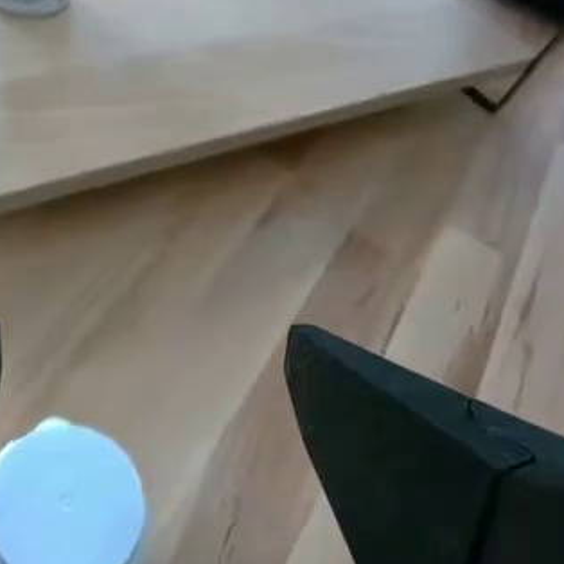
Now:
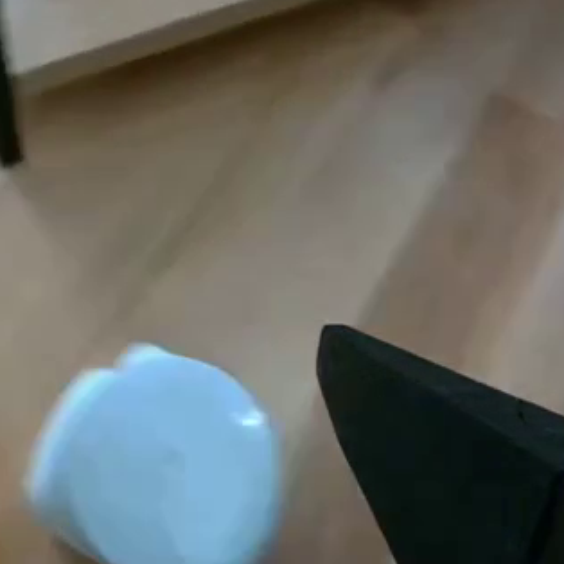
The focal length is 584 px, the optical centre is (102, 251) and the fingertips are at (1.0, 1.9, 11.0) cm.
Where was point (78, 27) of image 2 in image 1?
[22, 168]
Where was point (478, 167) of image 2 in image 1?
[335, 290]
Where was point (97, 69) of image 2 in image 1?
[36, 201]
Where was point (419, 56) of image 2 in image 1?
[294, 201]
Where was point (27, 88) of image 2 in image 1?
out of view
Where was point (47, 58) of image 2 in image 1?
out of view
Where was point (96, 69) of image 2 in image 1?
[34, 201]
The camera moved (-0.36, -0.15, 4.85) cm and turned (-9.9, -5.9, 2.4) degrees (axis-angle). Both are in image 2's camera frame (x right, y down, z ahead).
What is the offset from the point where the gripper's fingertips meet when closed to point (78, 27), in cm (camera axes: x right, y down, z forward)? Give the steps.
In image 1: (22, 168)
Lens distortion: small
With the camera's turn undone = (22, 168) rotated by (9.9, 5.9, -2.4) degrees = (75, 65)
Shift in y = 65 - 27 = 38 px
Pixels from centre = 65 - 251 = -186 px
Depth = (focal length * move down - pixels from centre * move ahead) / shift = (584 * (-0.15) - (-186) * 4.85) / 38 = (-87.6 - (-902.1)) / 38 = 814.5 / 38 = 21.4 cm
Right of the camera = (x - centre x) * depth / focal length = (78 - 102) * 21.4 / 584 = -0.9 cm
Down from the camera = (y - centre y) * depth / focal length = (27 - 251) * 21.4 / 584 = -8.2 cm
From the fingertips = (right, down, depth) - fingertips = (-0.9, -8.2, 21.4) - (1.0, 1.9, 11.0) = (-1.9, -10.1, 10.4) cm
Between the fingers? no
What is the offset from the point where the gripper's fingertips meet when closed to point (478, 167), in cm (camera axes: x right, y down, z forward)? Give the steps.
In image 1: (335, 290)
Lens distortion: small
With the camera's turn undone = (335, 290) rotated by (9.9, 5.9, -2.4) degrees = (409, 177)
Shift in x = 409 - 478 = -69 px
Pixels from centre = 409 - 102 = 307 px
Depth = (focal length * move right - pixels from centre * move ahead) / shift = (584 * (-0.36) - 307 * 4.85) / (-69) = (-210.24 - 1488.95) / (-69) = -1699.19 / (-69) = 24.6 cm
Right of the camera ≈ 16.0 cm
Down from the camera ≈ -3.5 cm
From the fingertips = (right, down, depth) - fingertips = (16.0, -3.5, 24.6) - (1.0, 1.9, 11.0) = (15.0, -5.4, 13.6) cm
Between the fingers? no
